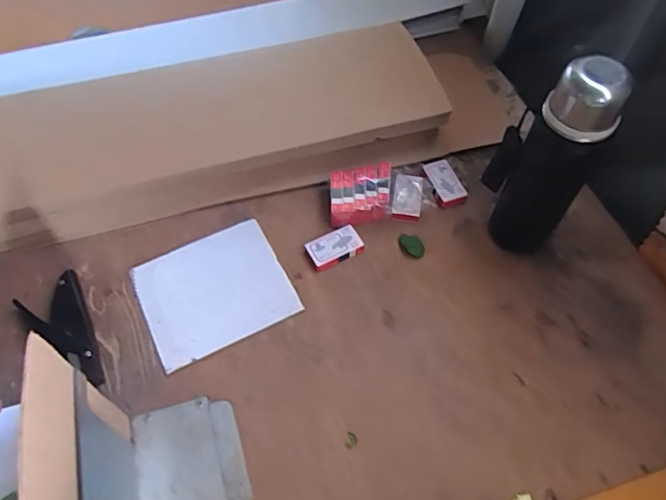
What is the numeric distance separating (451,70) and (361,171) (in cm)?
29.4

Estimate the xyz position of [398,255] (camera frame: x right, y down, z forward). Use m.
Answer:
(0.084, 0.007, 0.659)

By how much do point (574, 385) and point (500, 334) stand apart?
0.095 meters

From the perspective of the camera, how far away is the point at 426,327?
61.1 centimetres

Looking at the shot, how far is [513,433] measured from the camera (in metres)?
0.550

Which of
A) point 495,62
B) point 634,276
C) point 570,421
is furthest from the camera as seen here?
point 495,62

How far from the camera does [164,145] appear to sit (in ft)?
2.235

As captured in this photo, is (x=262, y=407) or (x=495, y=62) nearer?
(x=262, y=407)

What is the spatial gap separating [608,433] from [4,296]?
2.353ft

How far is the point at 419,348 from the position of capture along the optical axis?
597 mm

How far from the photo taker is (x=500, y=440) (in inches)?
21.45

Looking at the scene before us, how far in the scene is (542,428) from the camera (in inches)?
21.71

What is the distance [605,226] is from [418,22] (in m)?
0.457

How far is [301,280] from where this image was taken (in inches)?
25.18

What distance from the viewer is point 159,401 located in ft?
1.845

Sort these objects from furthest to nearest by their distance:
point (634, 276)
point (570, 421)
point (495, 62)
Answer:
point (495, 62)
point (634, 276)
point (570, 421)

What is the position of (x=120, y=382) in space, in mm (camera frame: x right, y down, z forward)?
(-237, 148, 571)

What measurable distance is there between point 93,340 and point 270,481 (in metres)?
0.263

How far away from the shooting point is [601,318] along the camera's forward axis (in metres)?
0.618

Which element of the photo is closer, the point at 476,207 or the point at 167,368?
the point at 167,368

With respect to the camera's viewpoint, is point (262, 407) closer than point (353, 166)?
Yes

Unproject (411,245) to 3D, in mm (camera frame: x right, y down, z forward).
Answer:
(102, -6, 667)

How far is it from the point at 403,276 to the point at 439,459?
219 mm
